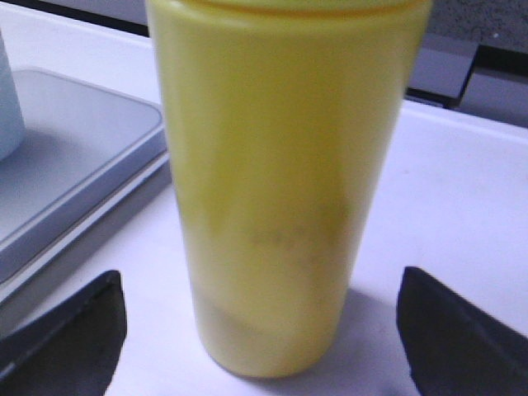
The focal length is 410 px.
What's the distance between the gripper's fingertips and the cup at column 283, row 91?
Approximately 0.062m.
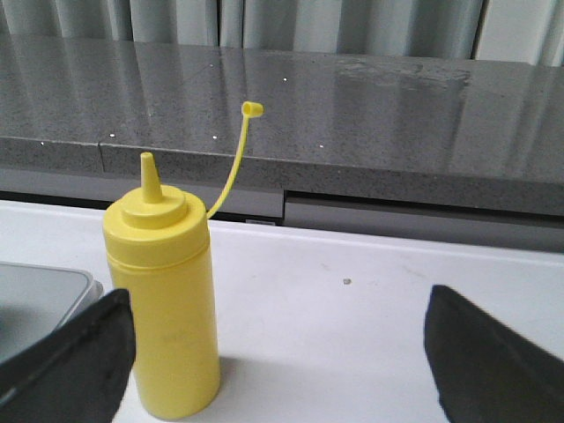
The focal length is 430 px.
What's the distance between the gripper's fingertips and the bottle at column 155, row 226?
Approximately 0.154m.
